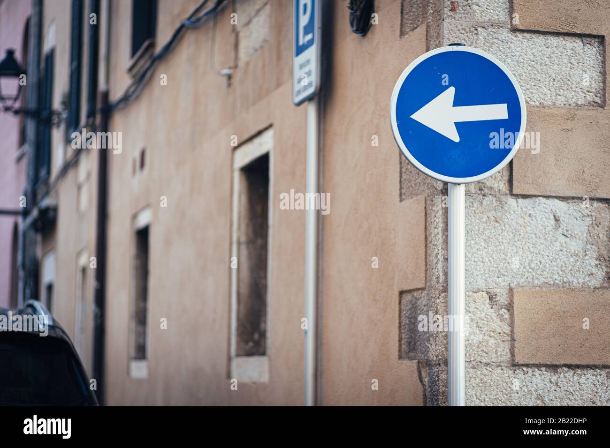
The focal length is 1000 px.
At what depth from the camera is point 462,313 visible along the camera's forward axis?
446 cm

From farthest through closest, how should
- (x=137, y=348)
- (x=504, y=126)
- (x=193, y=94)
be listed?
(x=137, y=348) > (x=193, y=94) > (x=504, y=126)

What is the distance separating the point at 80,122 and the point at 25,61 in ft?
24.8

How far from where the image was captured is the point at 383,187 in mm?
6105

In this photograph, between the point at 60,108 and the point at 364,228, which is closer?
the point at 364,228

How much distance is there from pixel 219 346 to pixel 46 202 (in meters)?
11.6

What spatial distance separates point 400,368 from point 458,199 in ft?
4.96

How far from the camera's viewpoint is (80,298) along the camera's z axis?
53.0ft

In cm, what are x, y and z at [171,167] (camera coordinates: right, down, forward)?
(-148, -63, 1113)

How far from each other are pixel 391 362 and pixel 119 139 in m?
8.75

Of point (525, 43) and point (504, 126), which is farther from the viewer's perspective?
point (525, 43)

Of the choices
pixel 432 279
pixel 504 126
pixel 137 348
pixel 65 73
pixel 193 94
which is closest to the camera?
pixel 504 126

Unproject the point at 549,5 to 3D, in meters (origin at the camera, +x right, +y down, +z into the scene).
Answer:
(1.39, -1.24, 5.70)

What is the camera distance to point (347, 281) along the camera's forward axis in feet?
21.6

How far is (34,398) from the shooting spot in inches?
199

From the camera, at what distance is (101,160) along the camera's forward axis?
14344mm

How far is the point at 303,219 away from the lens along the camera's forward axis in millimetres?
7344

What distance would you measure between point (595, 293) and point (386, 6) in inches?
84.5

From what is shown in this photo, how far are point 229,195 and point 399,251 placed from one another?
3.46 meters

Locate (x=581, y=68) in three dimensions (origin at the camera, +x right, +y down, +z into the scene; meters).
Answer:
(1.58, -0.89, 5.70)

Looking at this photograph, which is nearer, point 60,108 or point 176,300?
point 176,300

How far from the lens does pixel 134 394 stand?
39.5 ft

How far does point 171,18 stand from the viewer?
11188 mm
